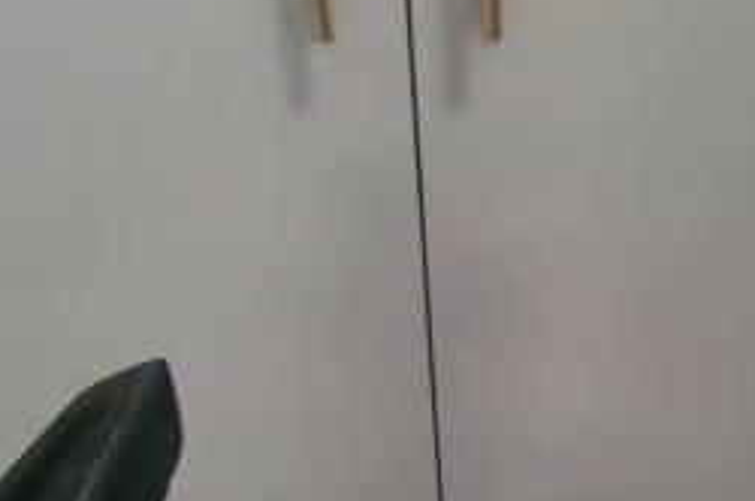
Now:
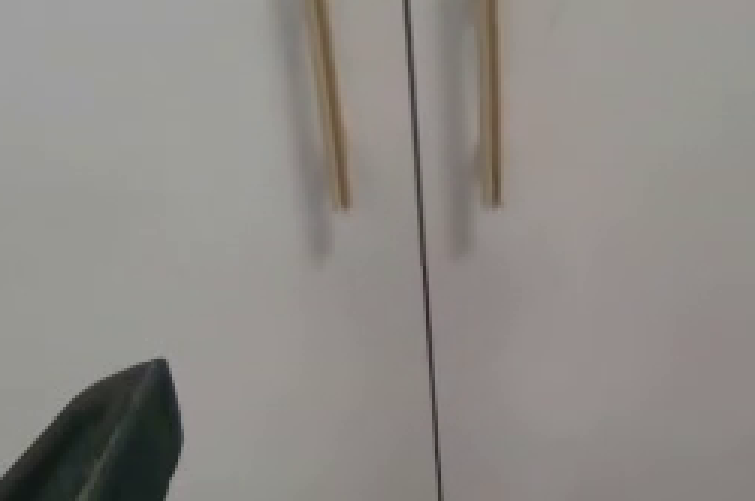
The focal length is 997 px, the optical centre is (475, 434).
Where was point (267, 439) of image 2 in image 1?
[245, 331]
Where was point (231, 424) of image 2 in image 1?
[204, 312]
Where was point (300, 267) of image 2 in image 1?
[279, 122]
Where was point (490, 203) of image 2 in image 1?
[491, 37]
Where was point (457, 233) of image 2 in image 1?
[453, 82]
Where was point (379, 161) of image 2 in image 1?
out of view
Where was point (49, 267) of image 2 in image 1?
out of view
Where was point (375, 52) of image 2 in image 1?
out of view
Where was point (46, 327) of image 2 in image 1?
out of view
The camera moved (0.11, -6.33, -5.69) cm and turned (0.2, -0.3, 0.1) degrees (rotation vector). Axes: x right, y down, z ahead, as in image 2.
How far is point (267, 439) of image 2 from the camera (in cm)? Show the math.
Match in image 1: (245, 331)
Lens distortion: small
Without the rotation = (245, 331) rotated by (-0.2, 0.3, -0.1) degrees = (250, 335)
Parallax in y = 335 − 439 = -104 px
Pixels from centre = 335 − 434 = -99 px
Depth = (focal length × move down − pixels from centre × move ahead) / parallax = (997 × (-6.33) − (-99) × (-5.69)) / (-104) = (-6311.01 − 563.31) / (-104) = -6874.32 / (-104) = 66.1 cm
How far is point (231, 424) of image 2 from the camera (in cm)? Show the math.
Match in image 1: (204, 312)
Lens distortion: small
Without the rotation = (204, 312) rotated by (-0.2, 0.3, -0.1) degrees = (210, 316)
Parallax in y = 316 − 424 = -108 px
Pixels from centre = 316 − 434 = -118 px
Depth = (focal length × move down − pixels from centre × move ahead) / parallax = (997 × (-6.33) − (-118) × (-5.69)) / (-108) = (-6311.01 − 671.42) / (-108) = -6982.43 / (-108) = 64.7 cm
